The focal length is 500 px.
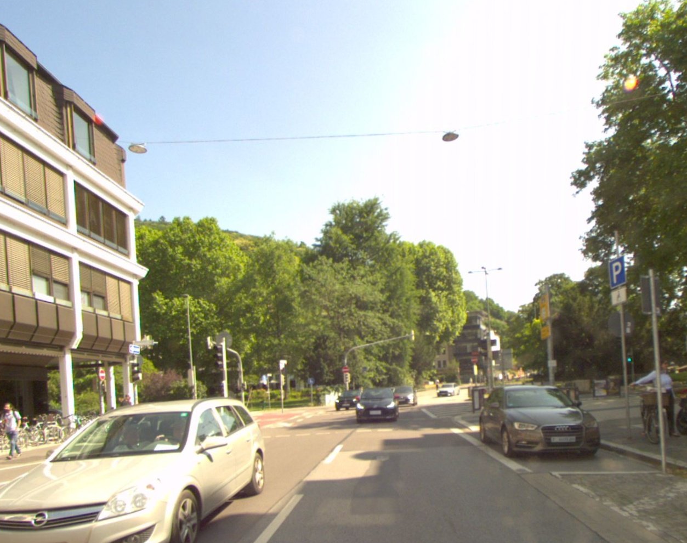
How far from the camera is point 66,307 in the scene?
66.7 ft

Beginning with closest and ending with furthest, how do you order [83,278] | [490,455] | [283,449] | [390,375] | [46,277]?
[490,455], [283,449], [46,277], [83,278], [390,375]

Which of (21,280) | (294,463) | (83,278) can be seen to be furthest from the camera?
(83,278)

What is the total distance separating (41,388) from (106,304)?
478cm

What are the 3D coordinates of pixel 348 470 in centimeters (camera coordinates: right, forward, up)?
(10, 919, -386)

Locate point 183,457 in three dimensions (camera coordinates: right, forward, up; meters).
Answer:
(-1.64, 5.01, -1.91)

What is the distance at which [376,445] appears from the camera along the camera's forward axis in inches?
506

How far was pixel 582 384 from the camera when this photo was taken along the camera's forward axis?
37694 mm

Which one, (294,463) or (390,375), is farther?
(390,375)

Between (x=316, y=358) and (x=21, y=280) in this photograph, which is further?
(x=316, y=358)

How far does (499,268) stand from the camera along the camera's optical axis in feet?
160

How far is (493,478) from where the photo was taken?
7.47 meters

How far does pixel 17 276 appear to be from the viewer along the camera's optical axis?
18103mm

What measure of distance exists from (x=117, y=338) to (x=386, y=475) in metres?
18.2

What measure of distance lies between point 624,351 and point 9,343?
145ft

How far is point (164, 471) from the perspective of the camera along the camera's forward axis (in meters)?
4.70

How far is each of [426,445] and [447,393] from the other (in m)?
42.0

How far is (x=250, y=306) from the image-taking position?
79.8 meters

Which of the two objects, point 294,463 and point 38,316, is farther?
point 38,316

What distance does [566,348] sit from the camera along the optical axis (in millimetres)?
45783

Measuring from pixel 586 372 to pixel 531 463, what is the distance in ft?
132

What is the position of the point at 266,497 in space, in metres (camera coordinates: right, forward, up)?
(-1.20, 7.32, -3.48)

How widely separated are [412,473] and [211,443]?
381cm
